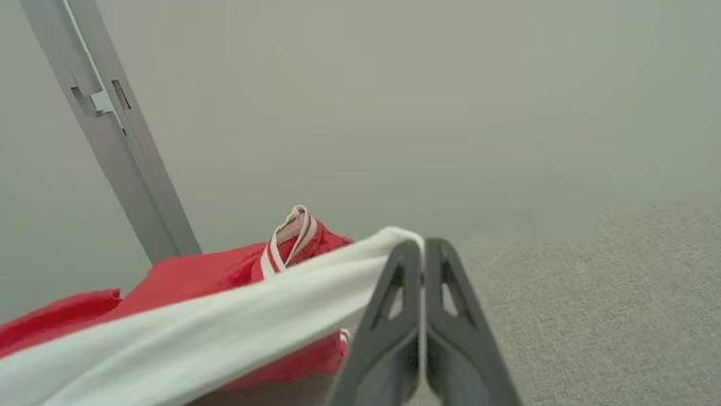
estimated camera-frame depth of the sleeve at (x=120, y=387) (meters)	0.112
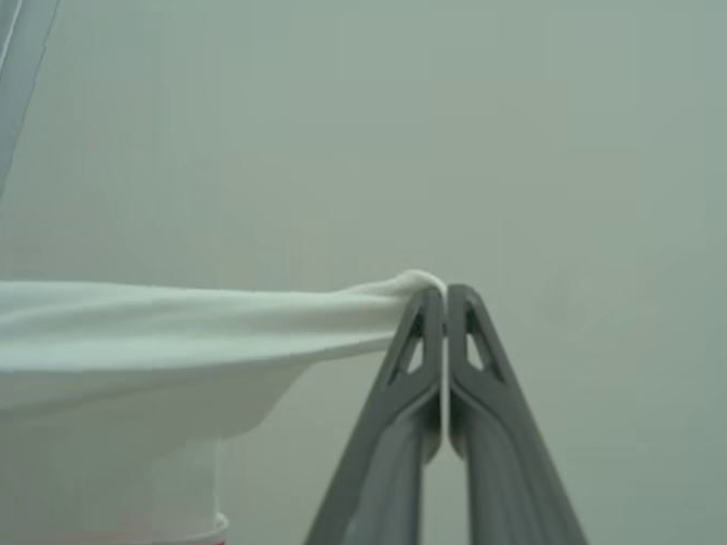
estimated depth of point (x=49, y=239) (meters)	0.435
